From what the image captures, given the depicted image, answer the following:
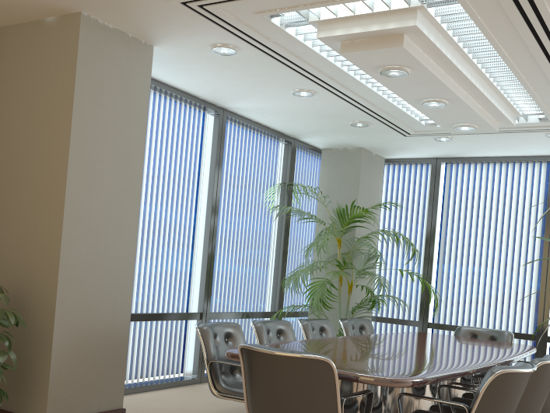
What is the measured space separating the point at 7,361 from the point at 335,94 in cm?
382

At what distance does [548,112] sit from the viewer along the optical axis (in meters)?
6.78

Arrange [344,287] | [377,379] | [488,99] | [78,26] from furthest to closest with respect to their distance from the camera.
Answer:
[344,287] → [488,99] → [78,26] → [377,379]

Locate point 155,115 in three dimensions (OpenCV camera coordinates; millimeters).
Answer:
(-1187, -896, 6836)

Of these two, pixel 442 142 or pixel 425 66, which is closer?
pixel 425 66

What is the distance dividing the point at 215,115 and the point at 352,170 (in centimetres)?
244

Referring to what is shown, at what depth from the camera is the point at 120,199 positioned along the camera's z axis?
5361 millimetres

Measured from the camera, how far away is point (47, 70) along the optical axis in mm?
5120

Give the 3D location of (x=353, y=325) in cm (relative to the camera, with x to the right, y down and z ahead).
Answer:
(85, 130, 743)

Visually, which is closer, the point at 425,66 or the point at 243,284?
the point at 425,66

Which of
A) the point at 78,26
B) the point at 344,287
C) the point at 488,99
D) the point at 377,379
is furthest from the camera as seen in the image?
the point at 344,287

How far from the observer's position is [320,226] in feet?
31.0

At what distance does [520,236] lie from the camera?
355 inches

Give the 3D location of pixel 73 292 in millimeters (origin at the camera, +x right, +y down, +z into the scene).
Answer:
(-1479, 626, 4941)

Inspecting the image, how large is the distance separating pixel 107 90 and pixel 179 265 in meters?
2.49

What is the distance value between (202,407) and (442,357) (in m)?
2.23

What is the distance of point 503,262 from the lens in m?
9.08

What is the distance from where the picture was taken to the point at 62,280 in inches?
191

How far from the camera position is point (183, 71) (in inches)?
250

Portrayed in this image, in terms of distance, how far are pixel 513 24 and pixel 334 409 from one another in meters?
2.74

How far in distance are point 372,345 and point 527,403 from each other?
1352mm

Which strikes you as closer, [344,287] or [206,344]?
[206,344]

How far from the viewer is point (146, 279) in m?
6.75
